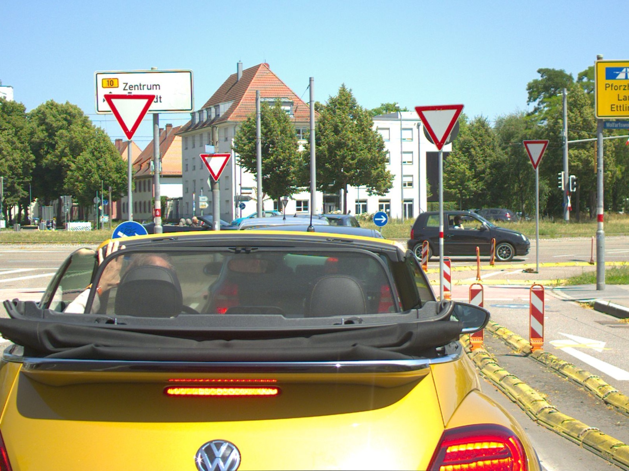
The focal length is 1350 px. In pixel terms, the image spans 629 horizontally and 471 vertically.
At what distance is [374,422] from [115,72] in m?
22.6

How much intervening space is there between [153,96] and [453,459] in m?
18.3

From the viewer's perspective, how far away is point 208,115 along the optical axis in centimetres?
2546

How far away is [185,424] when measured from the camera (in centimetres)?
343

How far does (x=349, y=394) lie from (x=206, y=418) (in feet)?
1.27

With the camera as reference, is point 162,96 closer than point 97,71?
Yes

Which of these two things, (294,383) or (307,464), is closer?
(307,464)

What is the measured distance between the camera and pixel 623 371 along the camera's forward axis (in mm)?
13272

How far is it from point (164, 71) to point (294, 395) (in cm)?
2250

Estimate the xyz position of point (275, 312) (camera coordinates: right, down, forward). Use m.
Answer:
(-0.13, 0.26, 4.65)

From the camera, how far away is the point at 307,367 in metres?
3.65

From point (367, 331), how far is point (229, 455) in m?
1.34

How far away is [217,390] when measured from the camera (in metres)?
3.40

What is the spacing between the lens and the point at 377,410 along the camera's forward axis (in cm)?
352

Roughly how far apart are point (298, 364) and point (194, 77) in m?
22.3

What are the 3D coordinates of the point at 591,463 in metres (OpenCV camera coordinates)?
(1.70, 1.40, 8.28)

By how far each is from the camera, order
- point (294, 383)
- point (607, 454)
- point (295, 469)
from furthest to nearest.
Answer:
1. point (607, 454)
2. point (294, 383)
3. point (295, 469)

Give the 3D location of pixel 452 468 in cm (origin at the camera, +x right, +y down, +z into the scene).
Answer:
(36, 60, 350)

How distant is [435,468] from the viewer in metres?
3.36

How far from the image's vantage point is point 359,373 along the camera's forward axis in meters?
3.66

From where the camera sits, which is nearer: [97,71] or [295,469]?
[295,469]

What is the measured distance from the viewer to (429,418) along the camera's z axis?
3.50 metres

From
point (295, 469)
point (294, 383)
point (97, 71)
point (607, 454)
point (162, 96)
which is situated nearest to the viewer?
point (295, 469)
